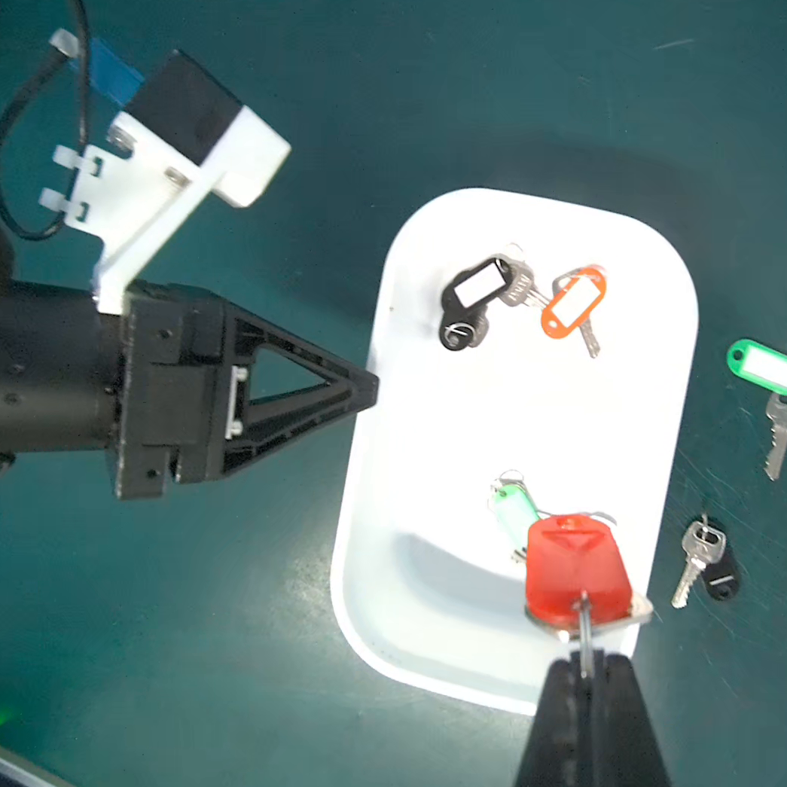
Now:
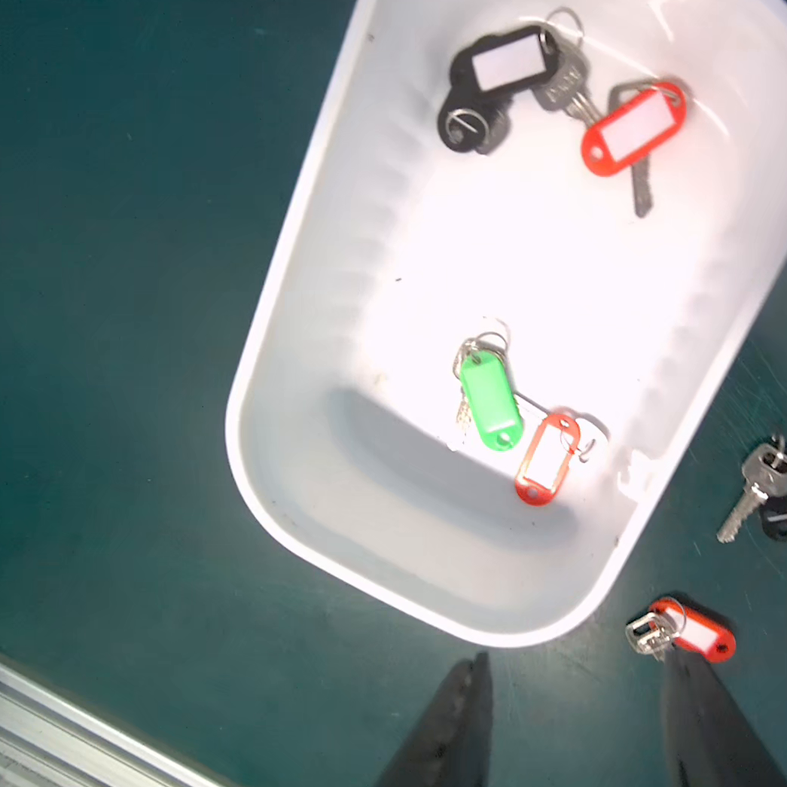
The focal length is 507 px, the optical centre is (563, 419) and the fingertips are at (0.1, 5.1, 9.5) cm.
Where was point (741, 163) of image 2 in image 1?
[650, 310]
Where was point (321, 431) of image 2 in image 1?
[393, 573]
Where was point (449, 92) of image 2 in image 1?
[443, 314]
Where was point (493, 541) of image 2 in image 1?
[524, 634]
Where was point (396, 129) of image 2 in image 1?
[413, 351]
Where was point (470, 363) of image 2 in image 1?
[499, 497]
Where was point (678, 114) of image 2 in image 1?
[601, 286]
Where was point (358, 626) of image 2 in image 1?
[384, 724]
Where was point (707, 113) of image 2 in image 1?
[620, 285]
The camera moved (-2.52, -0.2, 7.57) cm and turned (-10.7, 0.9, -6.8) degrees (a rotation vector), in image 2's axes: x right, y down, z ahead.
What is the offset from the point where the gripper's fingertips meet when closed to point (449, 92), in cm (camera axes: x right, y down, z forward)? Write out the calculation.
In image 1: (443, 314)
Lens distortion: small, but non-square pixels can throw off triangulation
Depth by eye ≈ 21.9 cm
Right of the camera ≈ -4.9 cm
Down from the camera ≈ -13.2 cm
Offset = (right, down, depth) - fingertips = (-4.9, -13.2, 21.9) - (0.1, 5.1, 9.5) = (-5.0, -18.3, 12.4) cm
Between the fingers? no
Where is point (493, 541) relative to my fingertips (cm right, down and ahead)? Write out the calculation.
In image 1: (524, 634)
Lens distortion: small, but non-square pixels can throw off triangulation
Depth by eye ≈ 25.7 cm
Right of the camera ≈ -3.6 cm
Down from the camera ≈ 5.8 cm
Offset = (right, down, depth) - fingertips = (-3.6, 5.8, 25.7) - (0.1, 5.1, 9.5) = (-3.7, 0.7, 16.2) cm
Between the fingers? no
